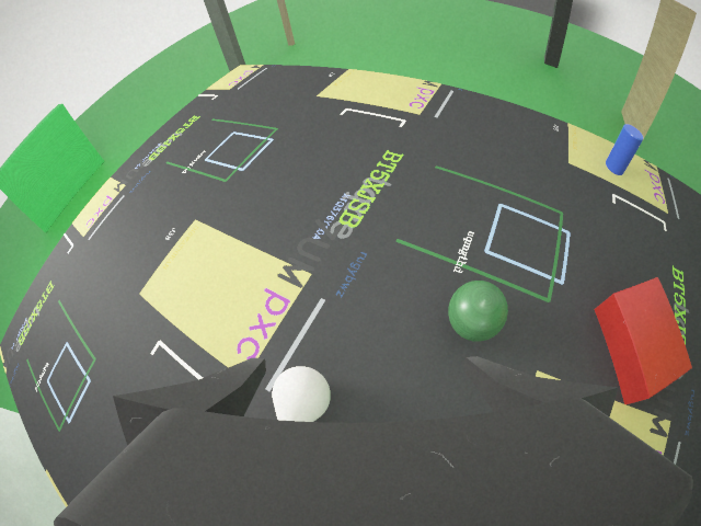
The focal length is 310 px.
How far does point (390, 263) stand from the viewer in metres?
0.257

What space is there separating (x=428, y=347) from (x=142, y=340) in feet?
0.843

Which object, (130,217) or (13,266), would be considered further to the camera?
(13,266)

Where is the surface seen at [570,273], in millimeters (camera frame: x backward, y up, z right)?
(-229, -9, 195)

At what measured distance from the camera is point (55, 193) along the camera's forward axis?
53.92 inches

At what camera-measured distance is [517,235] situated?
0.256m

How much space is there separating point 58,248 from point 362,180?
0.479m

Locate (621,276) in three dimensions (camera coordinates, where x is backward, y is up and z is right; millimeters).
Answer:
(-218, -13, 258)

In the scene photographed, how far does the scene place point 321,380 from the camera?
0.617 feet

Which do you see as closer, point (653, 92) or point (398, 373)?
point (398, 373)

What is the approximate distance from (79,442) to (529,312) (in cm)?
44.1

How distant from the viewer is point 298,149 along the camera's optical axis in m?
0.351

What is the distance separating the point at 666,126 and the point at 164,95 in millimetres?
3908

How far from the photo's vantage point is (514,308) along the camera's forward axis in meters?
0.222

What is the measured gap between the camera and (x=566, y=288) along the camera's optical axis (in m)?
0.223

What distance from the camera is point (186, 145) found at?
402 mm

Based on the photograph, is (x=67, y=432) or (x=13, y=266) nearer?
(x=67, y=432)

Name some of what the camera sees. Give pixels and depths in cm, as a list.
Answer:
- box (643,340): 15.7 cm
- bulb (300,395): 17.5 cm
- ball (478,310): 18.5 cm
- cylinder (623,149): 25.1 cm
